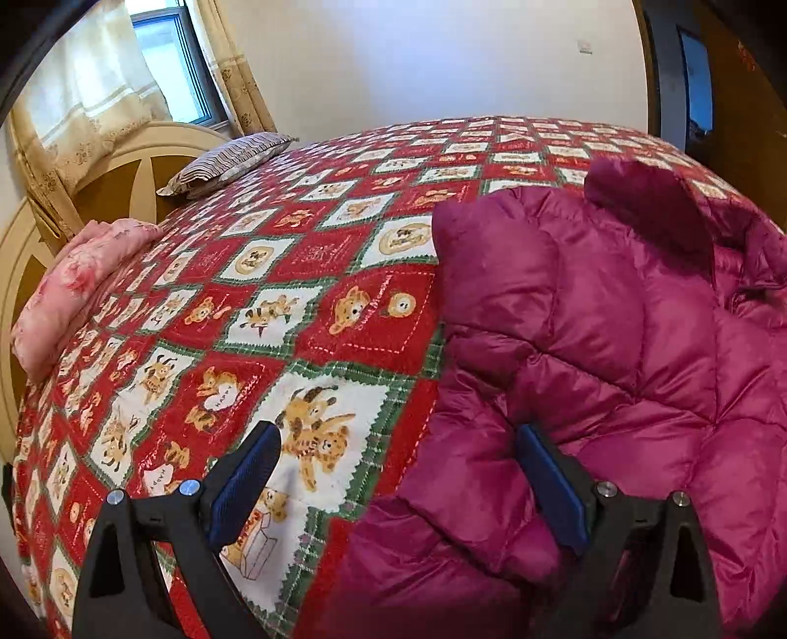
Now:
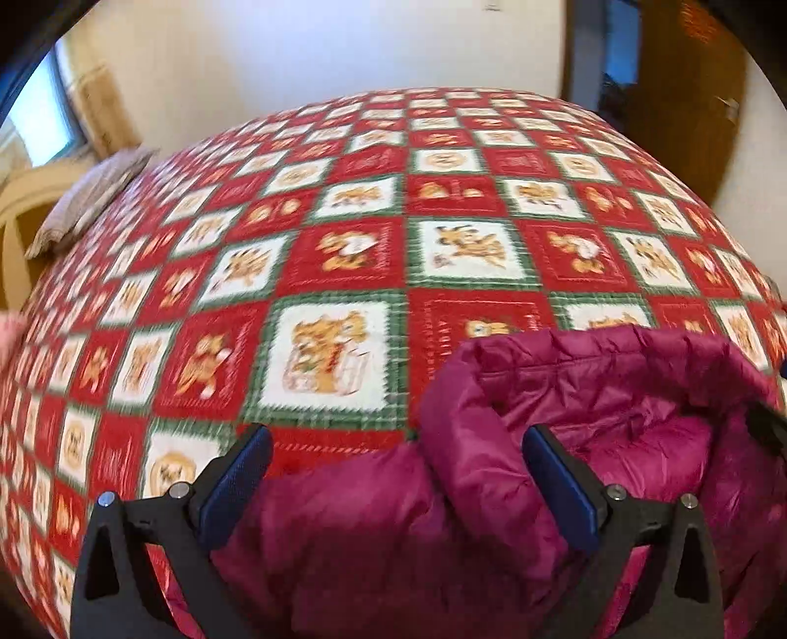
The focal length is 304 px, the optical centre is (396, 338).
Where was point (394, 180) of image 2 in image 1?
[536, 153]
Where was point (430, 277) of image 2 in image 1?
[569, 182]
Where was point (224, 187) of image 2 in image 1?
[403, 149]
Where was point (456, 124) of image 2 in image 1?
[569, 137]
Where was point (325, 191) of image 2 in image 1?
[492, 153]
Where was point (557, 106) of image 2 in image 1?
[641, 135]
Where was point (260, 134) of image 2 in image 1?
[413, 130]
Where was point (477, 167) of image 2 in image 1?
[587, 155]
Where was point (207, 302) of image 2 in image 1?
[425, 182]
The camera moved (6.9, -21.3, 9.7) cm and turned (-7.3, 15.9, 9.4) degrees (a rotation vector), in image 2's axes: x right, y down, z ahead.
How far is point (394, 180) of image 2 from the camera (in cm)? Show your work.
Match in image 1: (536, 153)
Lens distortion: too large to triangulate
Estimated depth ~ 30.0 cm
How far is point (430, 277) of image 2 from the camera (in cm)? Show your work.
Match in image 1: (569, 182)
Lens distortion: too large to triangulate
Estimated depth ~ 20.7 cm
